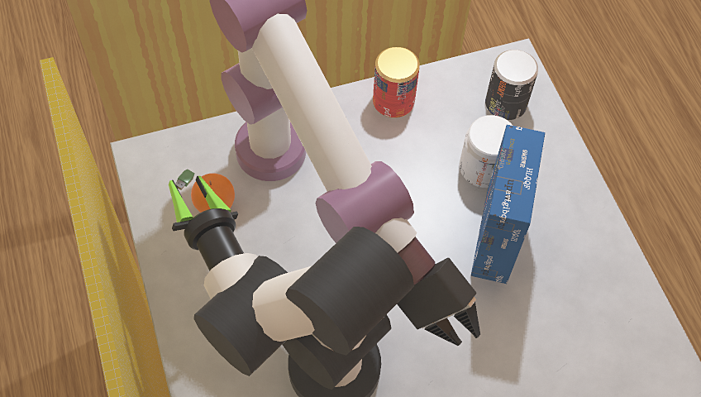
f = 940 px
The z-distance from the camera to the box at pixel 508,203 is four feet.
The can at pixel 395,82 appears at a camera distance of five feet.
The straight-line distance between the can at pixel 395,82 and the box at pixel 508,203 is one foot.
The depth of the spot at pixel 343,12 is six feet.
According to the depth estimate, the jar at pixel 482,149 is five feet from the camera.
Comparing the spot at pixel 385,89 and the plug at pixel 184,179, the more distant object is the spot at pixel 385,89.
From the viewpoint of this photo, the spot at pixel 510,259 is five feet away.
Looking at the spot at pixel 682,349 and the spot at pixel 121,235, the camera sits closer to the spot at pixel 682,349.
